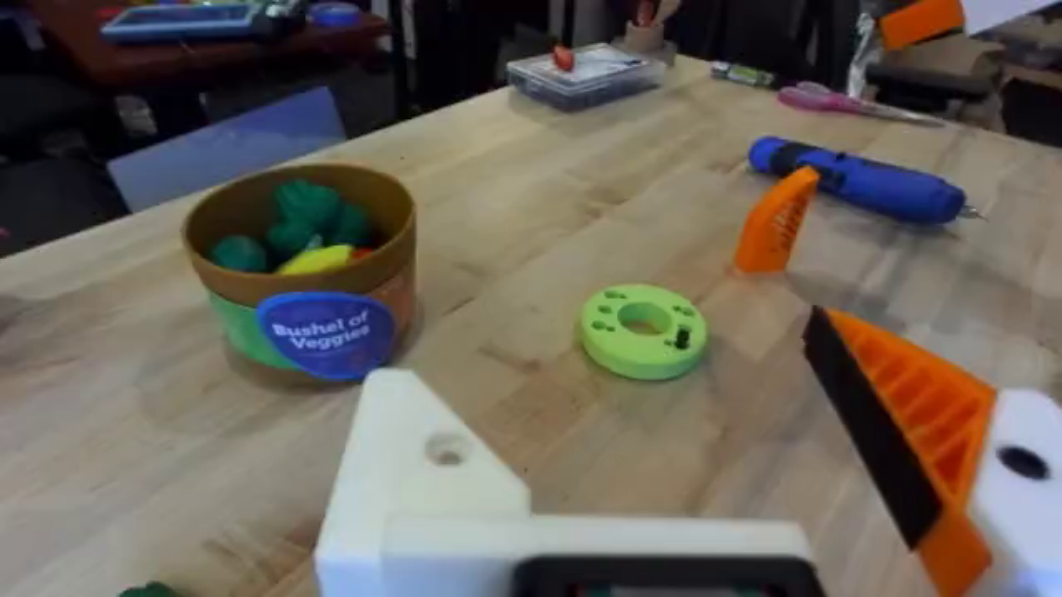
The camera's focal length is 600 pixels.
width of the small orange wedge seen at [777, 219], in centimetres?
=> Around 4.2 cm.
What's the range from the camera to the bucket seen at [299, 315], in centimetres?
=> Around 33.4 cm.
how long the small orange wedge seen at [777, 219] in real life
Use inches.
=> Around 3.4 in.
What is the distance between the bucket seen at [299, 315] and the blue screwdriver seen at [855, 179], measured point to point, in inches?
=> Around 21.2 in.
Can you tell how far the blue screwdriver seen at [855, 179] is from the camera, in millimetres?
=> Around 597 mm.
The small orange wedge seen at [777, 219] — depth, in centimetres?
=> Around 48.4 cm.
